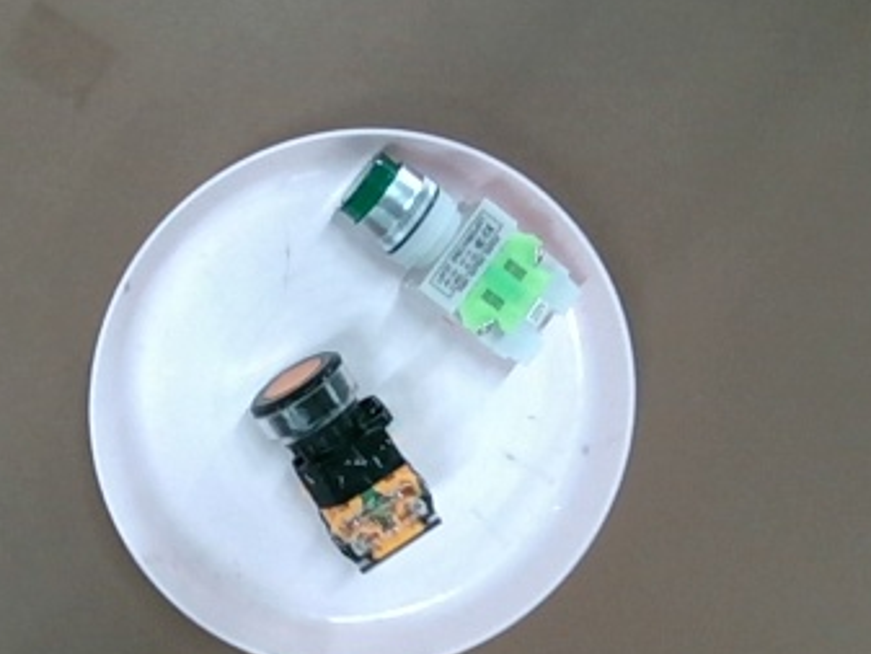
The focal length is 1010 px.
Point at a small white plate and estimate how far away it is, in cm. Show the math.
Location: (189, 417)
Edge pixels: (89, 401), (634, 401)
Apparent span = 634 − 89 = 545 px
Real span ≈ 18.8 cm
Depth = focal length × real span / apparent span = 1010 × 18.8 / 545 = 34.8 cm
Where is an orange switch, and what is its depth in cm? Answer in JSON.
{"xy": [347, 464], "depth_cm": 32.4}
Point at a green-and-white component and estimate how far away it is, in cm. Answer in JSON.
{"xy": [456, 246], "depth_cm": 31.6}
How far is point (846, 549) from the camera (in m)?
0.385
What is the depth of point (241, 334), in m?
0.340
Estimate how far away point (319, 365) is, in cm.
32.5
